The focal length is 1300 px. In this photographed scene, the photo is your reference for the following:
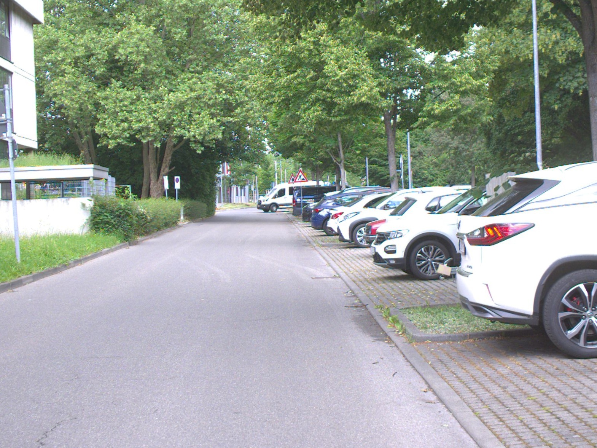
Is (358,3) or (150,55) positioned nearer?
(358,3)

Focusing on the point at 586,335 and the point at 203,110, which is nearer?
the point at 586,335

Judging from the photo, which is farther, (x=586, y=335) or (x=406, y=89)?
(x=406, y=89)

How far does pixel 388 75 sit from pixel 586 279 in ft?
86.0

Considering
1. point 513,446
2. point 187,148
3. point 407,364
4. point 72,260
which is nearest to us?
point 513,446

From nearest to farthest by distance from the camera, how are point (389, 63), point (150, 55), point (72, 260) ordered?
point (72, 260), point (389, 63), point (150, 55)

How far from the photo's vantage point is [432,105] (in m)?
37.4

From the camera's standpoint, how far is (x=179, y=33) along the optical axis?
7210 centimetres

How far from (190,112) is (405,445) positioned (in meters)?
62.7

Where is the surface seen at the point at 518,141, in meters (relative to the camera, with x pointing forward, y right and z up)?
(59.71, 10.06, 3.72)

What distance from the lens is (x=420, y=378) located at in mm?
11257

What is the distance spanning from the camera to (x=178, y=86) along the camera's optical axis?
71.8 metres

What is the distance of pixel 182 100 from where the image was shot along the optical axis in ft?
228

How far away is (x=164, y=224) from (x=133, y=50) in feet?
76.4

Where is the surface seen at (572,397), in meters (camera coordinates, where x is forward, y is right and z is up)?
(9.53, 2.00, -1.25)

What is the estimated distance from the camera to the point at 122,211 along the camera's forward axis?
131 feet

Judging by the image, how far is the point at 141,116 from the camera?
70054mm

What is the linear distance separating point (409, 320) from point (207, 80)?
189 ft

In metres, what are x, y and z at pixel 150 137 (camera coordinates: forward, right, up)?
(69.88, -7.97, 4.64)

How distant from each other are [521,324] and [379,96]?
968 inches

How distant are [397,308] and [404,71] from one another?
67.8 ft

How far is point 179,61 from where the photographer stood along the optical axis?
7166 cm

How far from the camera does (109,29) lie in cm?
7276
